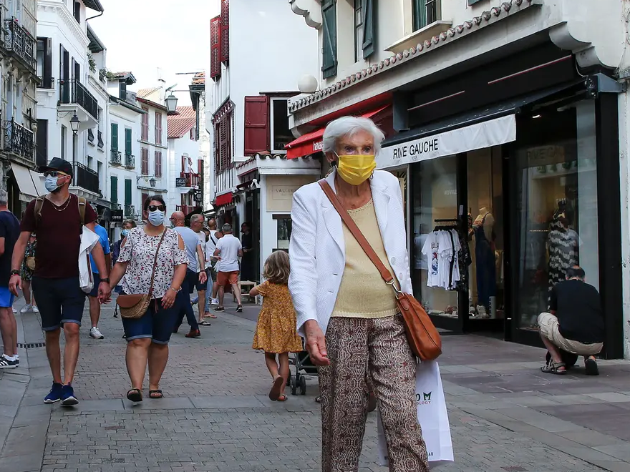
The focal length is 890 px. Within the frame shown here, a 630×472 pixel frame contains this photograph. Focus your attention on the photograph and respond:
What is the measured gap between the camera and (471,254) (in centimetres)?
1457

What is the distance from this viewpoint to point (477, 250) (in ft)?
46.7

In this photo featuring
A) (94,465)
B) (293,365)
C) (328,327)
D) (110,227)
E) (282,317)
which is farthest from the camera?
(110,227)

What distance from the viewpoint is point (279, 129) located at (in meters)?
29.0

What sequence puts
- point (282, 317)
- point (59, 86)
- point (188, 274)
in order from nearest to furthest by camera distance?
point (282, 317), point (188, 274), point (59, 86)

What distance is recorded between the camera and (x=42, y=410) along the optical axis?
733cm

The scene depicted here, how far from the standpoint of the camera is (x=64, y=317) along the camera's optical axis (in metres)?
7.45

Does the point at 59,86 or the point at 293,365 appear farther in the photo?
the point at 59,86

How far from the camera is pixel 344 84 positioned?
17833 millimetres

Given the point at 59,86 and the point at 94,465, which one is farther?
the point at 59,86

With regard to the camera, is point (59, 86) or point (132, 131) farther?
point (132, 131)

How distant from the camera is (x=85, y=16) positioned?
49619 millimetres

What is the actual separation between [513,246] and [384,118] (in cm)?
530

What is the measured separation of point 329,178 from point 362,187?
0.17 m

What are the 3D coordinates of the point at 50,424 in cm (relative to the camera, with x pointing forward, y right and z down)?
(676, -200, 143)

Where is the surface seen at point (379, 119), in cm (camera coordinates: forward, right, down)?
(1714, 125, -224)

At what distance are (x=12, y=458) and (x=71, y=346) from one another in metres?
1.70

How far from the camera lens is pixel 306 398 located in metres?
8.10

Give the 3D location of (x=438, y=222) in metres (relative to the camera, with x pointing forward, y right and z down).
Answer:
(14.77, 2.05, -0.22)

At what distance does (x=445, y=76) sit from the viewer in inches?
557

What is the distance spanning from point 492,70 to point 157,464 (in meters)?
9.01

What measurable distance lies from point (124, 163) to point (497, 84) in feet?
169

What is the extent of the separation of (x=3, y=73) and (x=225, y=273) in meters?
18.4
